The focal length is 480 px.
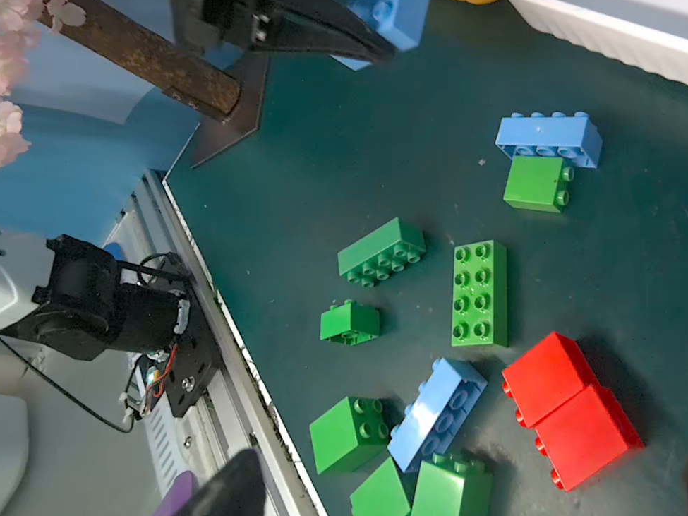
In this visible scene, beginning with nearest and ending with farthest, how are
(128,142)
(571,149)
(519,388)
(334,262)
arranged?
(519,388) → (571,149) → (334,262) → (128,142)

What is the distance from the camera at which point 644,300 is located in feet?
0.785

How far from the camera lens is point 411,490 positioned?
29.7cm

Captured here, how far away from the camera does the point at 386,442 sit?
34.5cm

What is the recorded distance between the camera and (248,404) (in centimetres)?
47.7

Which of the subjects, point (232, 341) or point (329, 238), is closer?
point (329, 238)

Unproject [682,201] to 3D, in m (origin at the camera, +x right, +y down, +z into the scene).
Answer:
(0.193, -0.029, 0.234)

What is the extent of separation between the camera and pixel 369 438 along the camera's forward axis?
33.6 centimetres

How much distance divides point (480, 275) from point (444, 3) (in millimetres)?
272

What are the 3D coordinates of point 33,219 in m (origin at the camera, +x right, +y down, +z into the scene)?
(-0.426, -0.060, 0.815)

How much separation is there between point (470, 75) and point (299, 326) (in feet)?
0.839

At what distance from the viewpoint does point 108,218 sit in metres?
0.854

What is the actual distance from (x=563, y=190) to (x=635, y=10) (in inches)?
5.22

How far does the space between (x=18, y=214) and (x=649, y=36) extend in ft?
2.768

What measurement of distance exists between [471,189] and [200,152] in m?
0.465

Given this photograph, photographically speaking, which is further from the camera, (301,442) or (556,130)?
(301,442)

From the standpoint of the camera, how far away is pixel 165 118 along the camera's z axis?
0.786 metres

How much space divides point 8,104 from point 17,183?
188 millimetres

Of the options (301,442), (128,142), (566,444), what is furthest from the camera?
(128,142)

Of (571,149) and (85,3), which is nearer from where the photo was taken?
(571,149)

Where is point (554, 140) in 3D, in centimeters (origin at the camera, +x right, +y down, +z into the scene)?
(13.4, -7.0, 27.6)

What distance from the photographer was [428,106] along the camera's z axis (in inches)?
16.05

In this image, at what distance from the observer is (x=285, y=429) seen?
0.432 m
